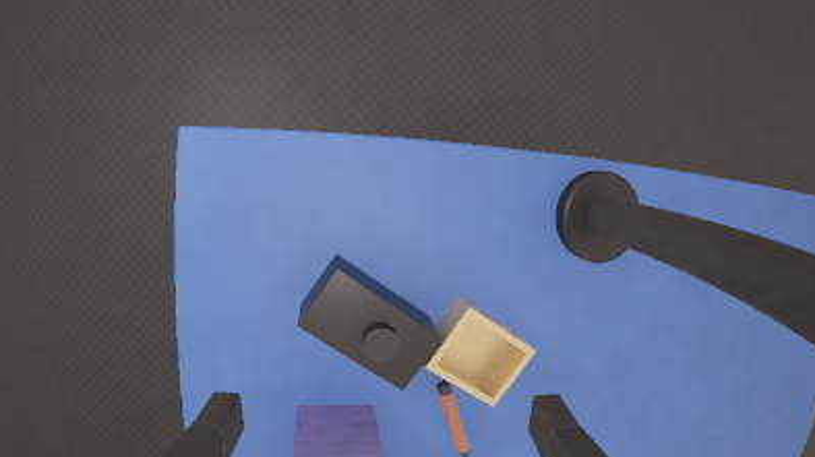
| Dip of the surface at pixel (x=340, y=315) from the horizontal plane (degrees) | 0° |
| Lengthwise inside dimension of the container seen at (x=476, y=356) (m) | 0.068 m |
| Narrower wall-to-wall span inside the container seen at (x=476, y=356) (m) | 0.053 m |
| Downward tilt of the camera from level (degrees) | 78° |
